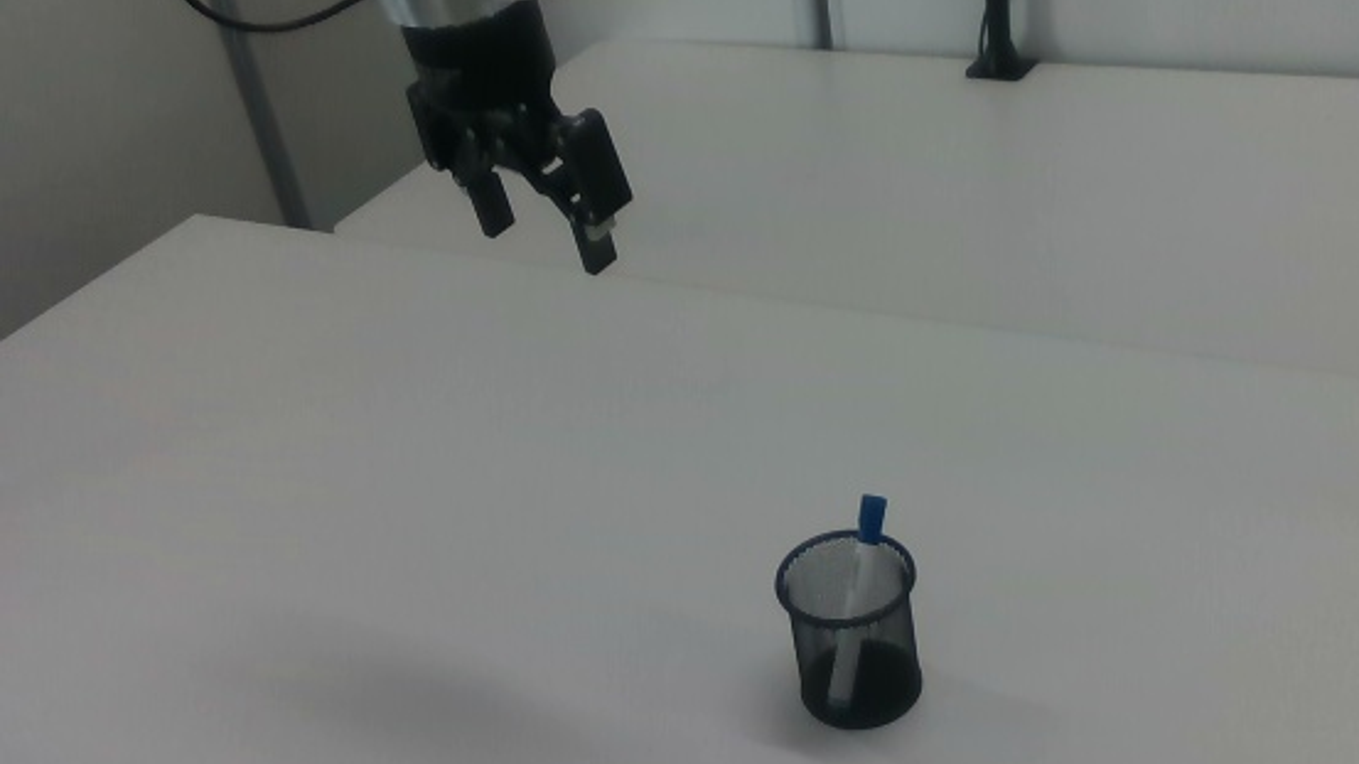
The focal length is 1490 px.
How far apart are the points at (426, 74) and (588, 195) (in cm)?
10.8
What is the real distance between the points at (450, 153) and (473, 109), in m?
0.11
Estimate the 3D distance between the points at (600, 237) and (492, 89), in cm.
10.8
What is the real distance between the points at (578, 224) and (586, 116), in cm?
6.9
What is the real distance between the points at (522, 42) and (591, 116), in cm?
5.3
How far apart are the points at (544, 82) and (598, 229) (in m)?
0.09
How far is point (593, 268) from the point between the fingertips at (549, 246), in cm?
5.0
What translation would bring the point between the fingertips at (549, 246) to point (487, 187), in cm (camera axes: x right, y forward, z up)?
-3.9, 0.6, 3.7
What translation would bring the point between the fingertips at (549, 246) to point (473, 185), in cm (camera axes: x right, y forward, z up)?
-4.7, 0.0, 3.8
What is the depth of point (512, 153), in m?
0.84
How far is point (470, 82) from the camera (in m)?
0.80
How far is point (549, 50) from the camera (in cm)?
82.7
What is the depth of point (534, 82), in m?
0.82
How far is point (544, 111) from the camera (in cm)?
82.8
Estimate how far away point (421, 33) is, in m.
0.80
